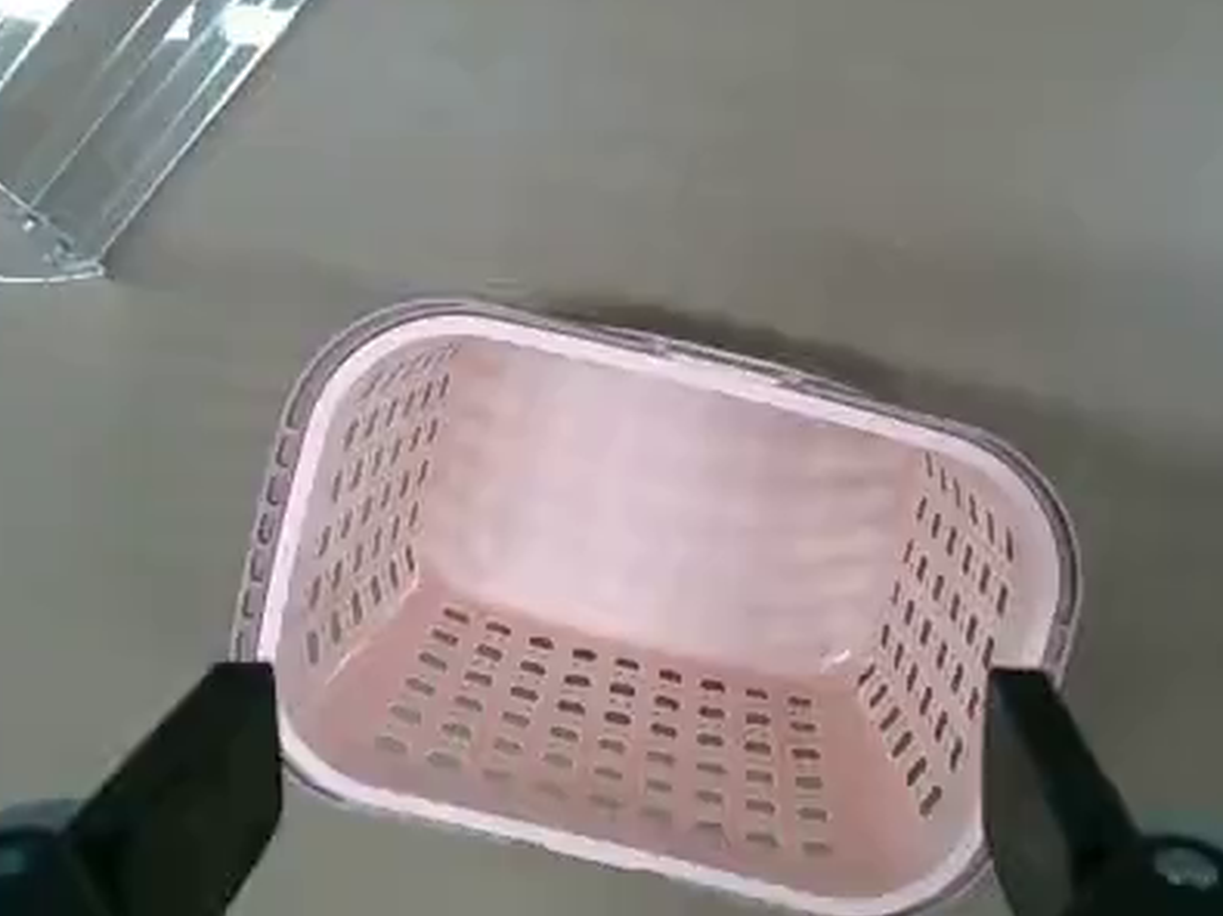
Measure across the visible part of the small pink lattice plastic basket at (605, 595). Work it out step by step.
Real size: about 19.1 cm
Edge pixels: (597, 857), (717, 355)
Apparent size = sqrt((717 - 597)^2 + (857 - 355)^2) = 516 px
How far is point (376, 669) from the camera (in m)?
0.510
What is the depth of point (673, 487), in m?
0.604
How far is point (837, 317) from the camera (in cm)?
60.6
